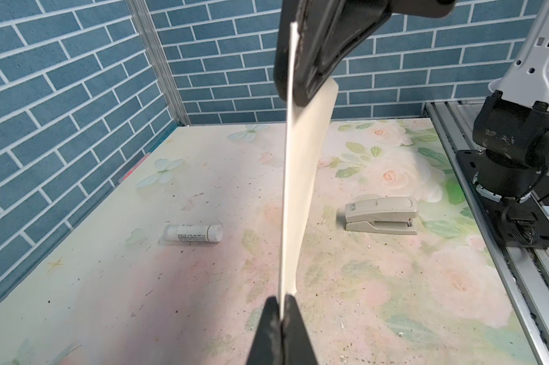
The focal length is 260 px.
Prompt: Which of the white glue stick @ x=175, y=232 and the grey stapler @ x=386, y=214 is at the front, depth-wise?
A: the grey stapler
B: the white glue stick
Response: A

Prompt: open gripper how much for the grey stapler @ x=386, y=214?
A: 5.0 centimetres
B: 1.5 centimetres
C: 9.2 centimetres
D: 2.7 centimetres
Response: A

